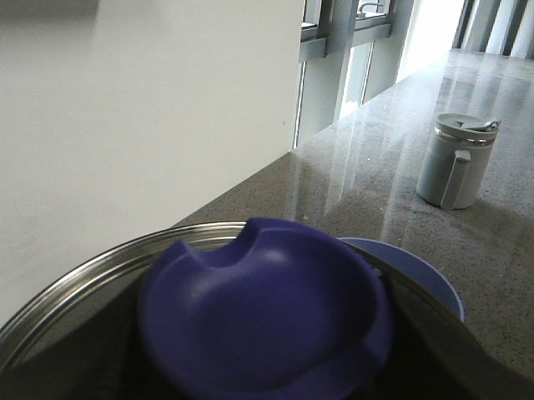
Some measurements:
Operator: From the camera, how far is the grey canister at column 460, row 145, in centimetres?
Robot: 57.6
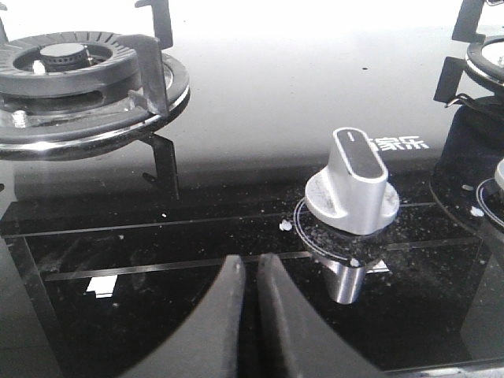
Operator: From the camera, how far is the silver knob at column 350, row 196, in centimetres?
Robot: 15.9
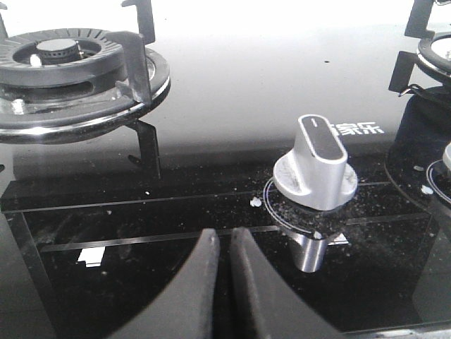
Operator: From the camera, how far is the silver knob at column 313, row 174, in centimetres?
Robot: 16.0
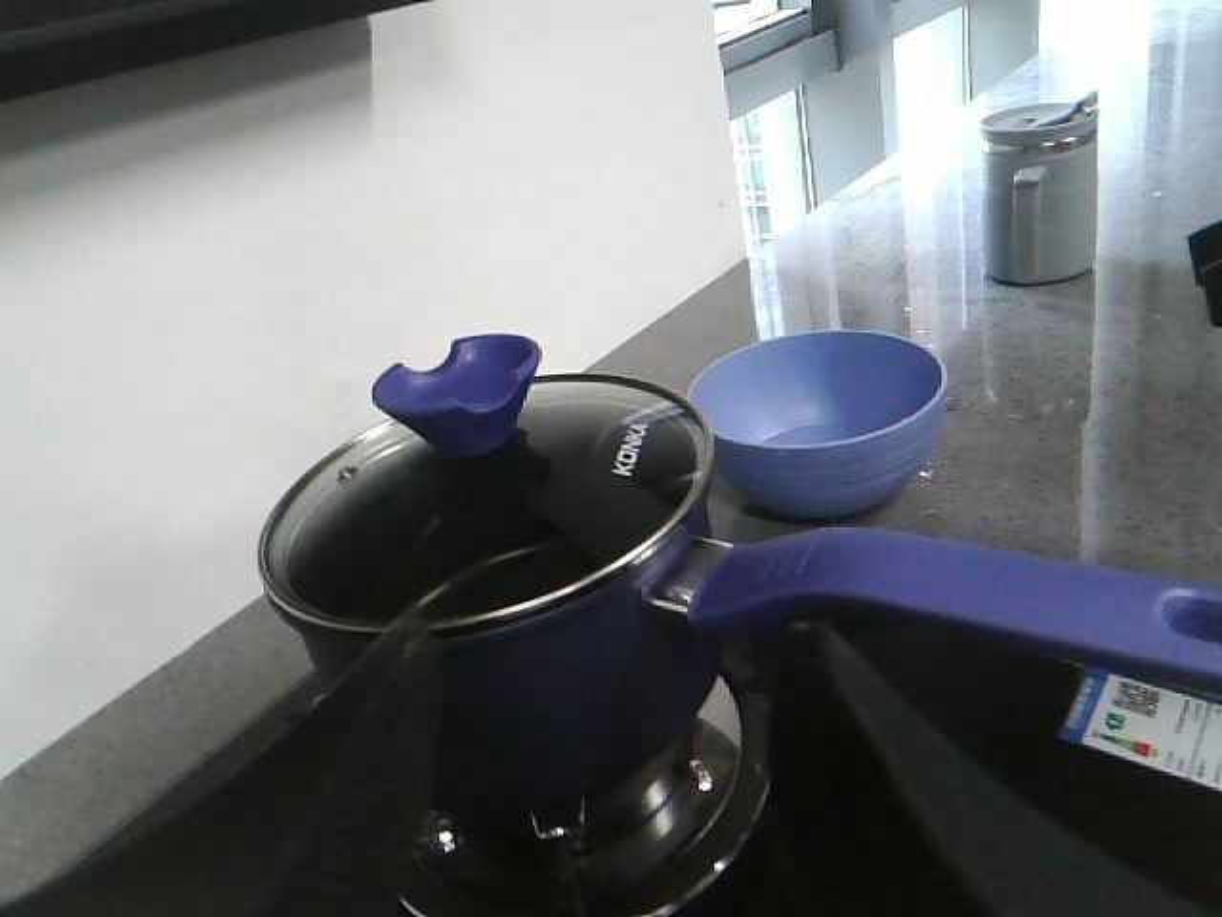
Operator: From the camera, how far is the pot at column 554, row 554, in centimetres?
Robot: 29.1
